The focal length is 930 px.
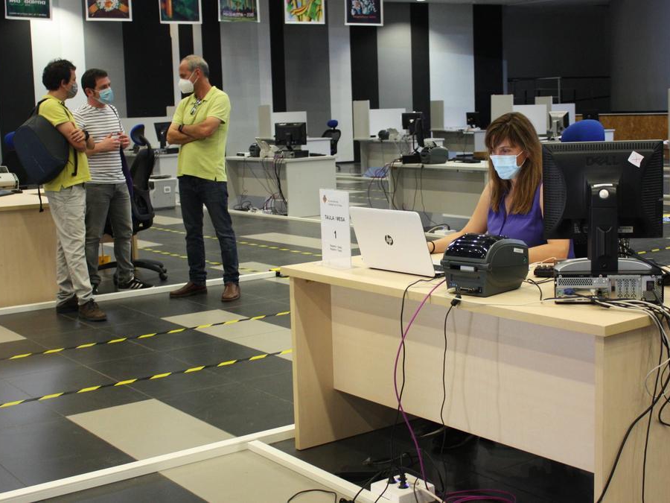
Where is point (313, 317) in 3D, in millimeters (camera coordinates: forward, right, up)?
(3687, -86, -258)

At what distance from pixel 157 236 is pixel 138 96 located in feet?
24.7

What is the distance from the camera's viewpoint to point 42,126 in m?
5.63

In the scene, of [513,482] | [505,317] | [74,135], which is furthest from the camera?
[74,135]

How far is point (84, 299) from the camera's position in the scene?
6039 millimetres

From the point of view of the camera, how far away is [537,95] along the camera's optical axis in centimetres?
2506

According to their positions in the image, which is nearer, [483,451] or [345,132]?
[483,451]

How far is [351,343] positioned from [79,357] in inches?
82.6

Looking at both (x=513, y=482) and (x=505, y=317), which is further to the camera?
(x=513, y=482)

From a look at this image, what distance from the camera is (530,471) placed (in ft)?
10.9

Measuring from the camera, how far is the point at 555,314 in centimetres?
251

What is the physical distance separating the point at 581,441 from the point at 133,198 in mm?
5215

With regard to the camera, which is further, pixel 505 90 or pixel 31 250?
pixel 505 90

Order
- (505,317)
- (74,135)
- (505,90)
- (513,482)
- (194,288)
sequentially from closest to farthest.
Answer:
(505,317) → (513,482) → (74,135) → (194,288) → (505,90)

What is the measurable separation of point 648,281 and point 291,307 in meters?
1.44

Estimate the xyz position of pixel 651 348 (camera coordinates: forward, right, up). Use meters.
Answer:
(2.56, 0.87, -0.27)

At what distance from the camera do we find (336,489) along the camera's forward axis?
3.21m

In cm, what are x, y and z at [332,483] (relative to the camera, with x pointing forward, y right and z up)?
(324, -1, -80)

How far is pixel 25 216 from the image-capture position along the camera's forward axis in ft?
21.0

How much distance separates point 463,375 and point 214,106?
3.63 meters

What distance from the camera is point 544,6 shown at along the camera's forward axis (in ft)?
82.0

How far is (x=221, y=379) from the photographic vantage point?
181 inches

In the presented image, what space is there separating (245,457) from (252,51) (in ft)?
51.4
